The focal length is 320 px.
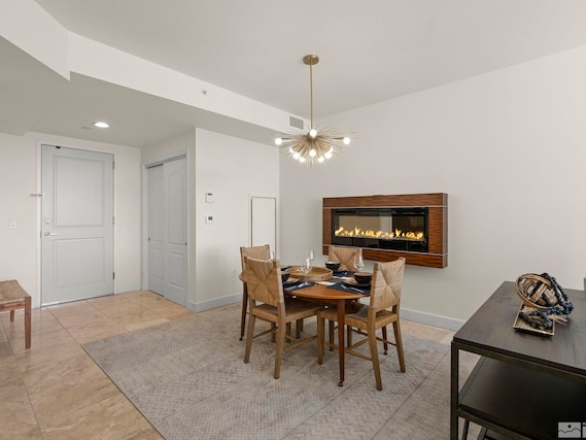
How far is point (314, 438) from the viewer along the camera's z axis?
1.83 metres

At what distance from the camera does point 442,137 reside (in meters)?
3.58

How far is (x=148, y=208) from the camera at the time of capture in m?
5.34

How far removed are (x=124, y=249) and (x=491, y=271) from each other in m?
5.26

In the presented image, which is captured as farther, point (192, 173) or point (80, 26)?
point (192, 173)

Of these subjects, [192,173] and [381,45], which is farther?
[192,173]

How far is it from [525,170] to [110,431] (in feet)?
13.0

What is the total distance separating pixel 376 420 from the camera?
1.99 metres

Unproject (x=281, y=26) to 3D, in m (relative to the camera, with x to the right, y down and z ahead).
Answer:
(-0.09, -1.53, 2.49)

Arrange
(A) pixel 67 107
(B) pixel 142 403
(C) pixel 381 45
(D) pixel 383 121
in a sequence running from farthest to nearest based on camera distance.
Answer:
(D) pixel 383 121 → (A) pixel 67 107 → (C) pixel 381 45 → (B) pixel 142 403

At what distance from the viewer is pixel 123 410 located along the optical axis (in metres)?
2.10

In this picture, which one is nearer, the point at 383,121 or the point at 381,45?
the point at 381,45

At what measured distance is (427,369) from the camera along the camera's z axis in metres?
2.60

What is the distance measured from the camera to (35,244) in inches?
172

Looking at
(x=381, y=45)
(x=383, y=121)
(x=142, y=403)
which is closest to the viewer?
(x=142, y=403)

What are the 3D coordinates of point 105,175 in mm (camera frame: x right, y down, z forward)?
(-3008, -710, 5043)

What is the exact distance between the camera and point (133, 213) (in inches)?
211

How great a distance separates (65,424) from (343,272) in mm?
2400

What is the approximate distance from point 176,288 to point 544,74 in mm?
4987

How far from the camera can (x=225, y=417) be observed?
202 cm

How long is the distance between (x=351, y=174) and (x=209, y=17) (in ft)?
8.57

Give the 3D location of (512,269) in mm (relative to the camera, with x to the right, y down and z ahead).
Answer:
(2175, 490, 3140)

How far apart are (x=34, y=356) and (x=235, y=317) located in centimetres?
197
